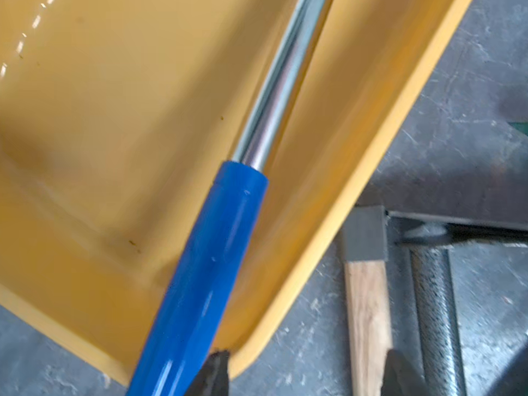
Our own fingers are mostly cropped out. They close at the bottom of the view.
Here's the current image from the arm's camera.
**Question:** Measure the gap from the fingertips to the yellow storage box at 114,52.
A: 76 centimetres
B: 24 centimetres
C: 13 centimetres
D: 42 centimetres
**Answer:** B: 24 centimetres

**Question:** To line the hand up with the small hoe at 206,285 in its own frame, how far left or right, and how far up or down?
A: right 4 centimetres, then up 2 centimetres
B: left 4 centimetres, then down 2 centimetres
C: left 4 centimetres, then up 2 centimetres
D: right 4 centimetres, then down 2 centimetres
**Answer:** B: left 4 centimetres, then down 2 centimetres

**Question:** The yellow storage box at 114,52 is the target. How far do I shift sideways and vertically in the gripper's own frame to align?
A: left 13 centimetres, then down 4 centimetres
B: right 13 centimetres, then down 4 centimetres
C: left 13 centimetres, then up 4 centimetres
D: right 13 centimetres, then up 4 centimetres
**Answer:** C: left 13 centimetres, then up 4 centimetres

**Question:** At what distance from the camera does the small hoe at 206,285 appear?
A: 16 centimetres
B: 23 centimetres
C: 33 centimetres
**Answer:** A: 16 centimetres

